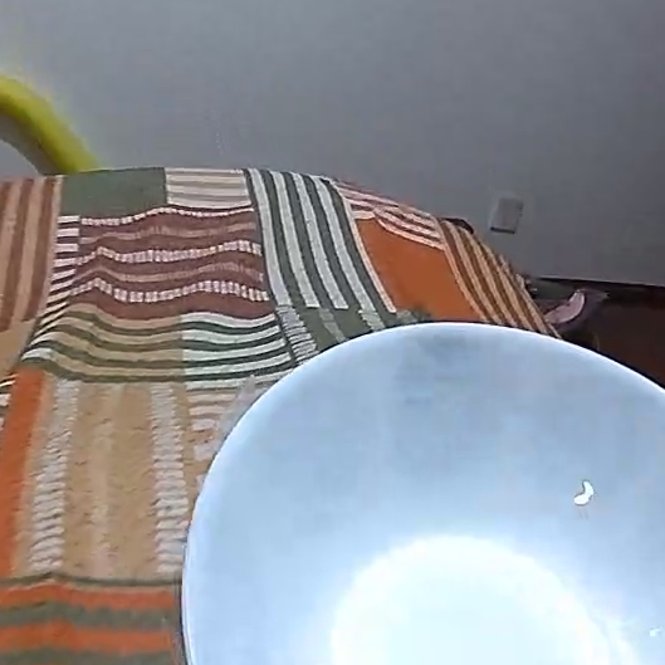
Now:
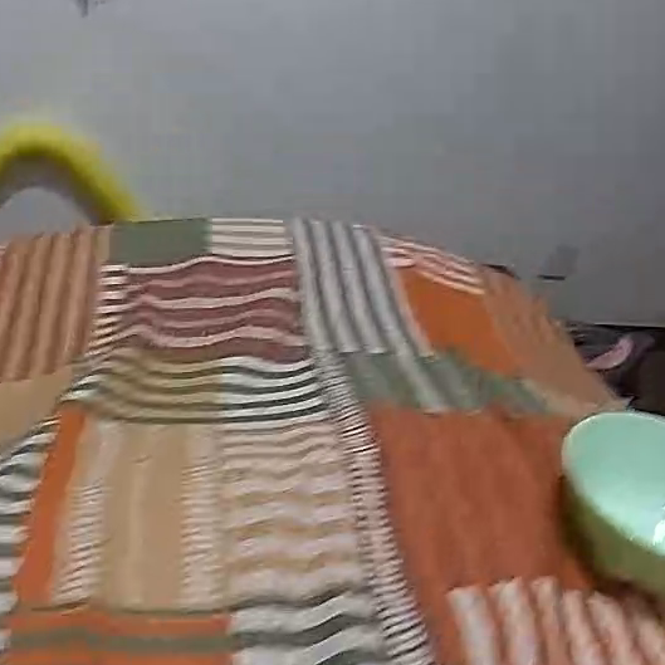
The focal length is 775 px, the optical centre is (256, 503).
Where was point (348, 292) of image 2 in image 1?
[310, 245]
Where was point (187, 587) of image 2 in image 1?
[157, 556]
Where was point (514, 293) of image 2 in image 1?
[475, 248]
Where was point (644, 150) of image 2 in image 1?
[601, 108]
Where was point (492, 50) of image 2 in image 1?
[451, 5]
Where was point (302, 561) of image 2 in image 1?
hidden
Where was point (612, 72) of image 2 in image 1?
[572, 30]
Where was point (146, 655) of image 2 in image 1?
[118, 629]
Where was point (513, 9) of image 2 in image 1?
out of view
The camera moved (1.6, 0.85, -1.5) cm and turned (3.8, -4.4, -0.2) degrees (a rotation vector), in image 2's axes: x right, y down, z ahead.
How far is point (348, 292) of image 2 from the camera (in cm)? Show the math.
In image 1: (310, 245)
Lens distortion: too large to triangulate
Depth ≈ 73.7 cm
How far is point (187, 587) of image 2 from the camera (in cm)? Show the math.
In image 1: (157, 556)
Lens distortion: small
With the camera's turn undone = (157, 556) rotated by (-3.8, 4.4, 0.2) degrees = (216, 607)
Disparity in x = 216 − 187 = 29 px
Pixels from centre = 216 − 256 = -40 px
Depth = (focal length × move right − pixels from centre × move ahead) / disparity = (775 × 1.6 − (-40) × (-1.5)) / 29 = (1240 − 60) / 29 = 1180 / 29 = 40.7 cm
